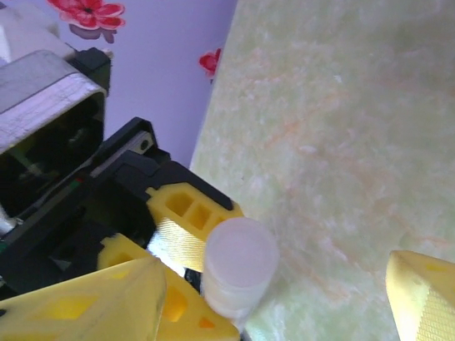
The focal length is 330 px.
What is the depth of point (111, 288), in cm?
7.2
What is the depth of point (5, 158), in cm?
9.2
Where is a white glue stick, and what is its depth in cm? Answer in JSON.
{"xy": [242, 255], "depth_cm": 11.3}
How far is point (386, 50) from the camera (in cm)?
31.5
